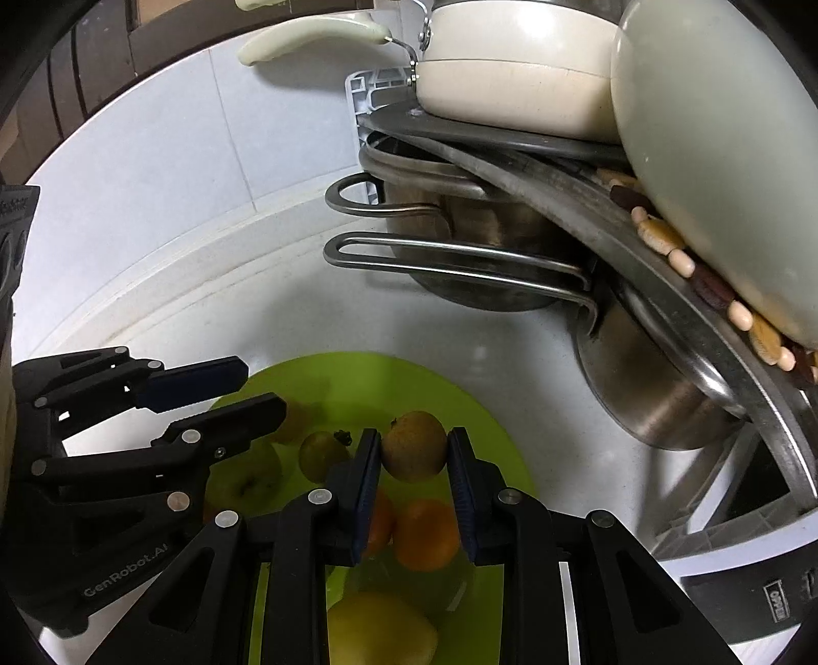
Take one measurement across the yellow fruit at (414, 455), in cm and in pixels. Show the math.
Physical size ≈ 2.7 cm
Edges: (414, 411), (414, 482)
Size in the image = 482 - 411 = 71 px
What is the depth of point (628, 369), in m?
0.15
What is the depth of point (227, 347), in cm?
23.5
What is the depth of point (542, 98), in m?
0.11
